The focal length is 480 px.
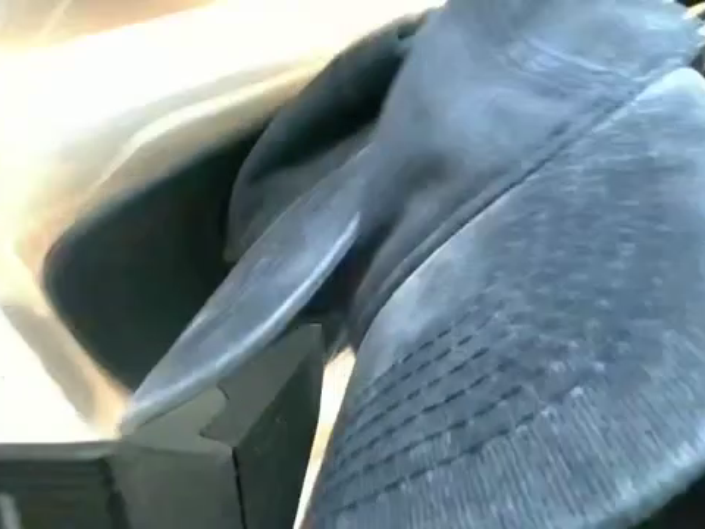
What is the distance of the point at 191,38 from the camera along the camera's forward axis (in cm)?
25.9

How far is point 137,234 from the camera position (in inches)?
9.32

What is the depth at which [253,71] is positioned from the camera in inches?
11.11

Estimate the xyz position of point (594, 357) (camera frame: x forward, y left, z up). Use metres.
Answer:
(0.062, -0.033, -0.013)

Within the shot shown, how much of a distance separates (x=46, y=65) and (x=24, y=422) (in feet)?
0.520

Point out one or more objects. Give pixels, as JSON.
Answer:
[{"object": "hat", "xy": [573, 265]}]

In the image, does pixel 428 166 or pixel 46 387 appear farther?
pixel 46 387

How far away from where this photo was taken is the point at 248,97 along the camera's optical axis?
28.0 centimetres

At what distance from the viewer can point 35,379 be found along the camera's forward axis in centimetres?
21.9

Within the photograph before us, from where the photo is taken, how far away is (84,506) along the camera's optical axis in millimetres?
37

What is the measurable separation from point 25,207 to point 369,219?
0.183m

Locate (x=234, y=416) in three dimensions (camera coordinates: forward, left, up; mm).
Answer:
(65, 16, -20)

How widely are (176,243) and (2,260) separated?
0.071 meters

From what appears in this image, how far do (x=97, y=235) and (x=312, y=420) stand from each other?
181mm

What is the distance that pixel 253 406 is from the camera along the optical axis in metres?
0.068

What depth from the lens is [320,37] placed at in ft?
1.024

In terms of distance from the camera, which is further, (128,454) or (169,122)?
(169,122)

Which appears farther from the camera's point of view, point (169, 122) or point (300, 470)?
point (169, 122)
